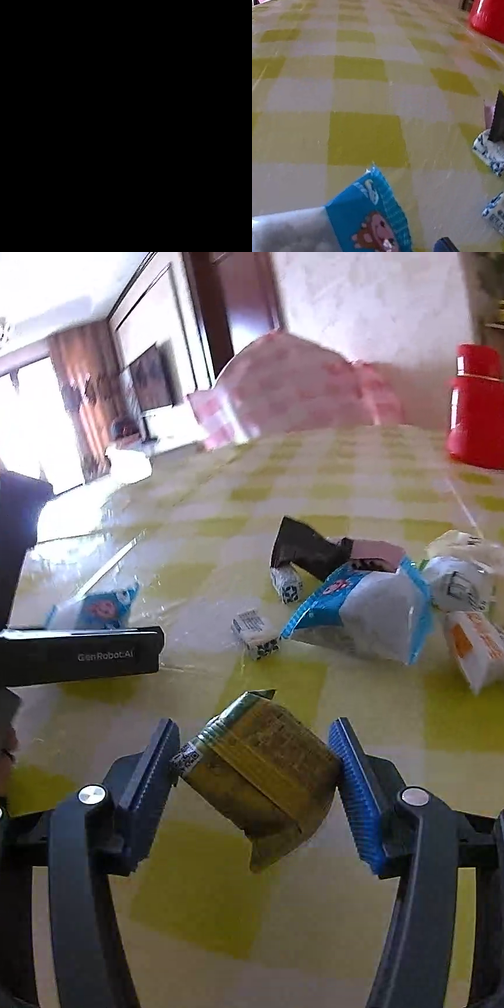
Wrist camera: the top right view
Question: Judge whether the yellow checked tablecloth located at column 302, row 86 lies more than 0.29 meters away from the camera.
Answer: no

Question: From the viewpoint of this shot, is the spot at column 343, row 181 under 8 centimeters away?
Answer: no

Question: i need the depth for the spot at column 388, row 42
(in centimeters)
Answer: 33.8 centimeters

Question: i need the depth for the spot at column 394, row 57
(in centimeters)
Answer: 29.8 centimeters

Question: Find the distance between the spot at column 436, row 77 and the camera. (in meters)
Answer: 0.276 meters

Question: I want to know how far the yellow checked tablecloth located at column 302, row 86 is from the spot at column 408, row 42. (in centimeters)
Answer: 20.8 centimeters

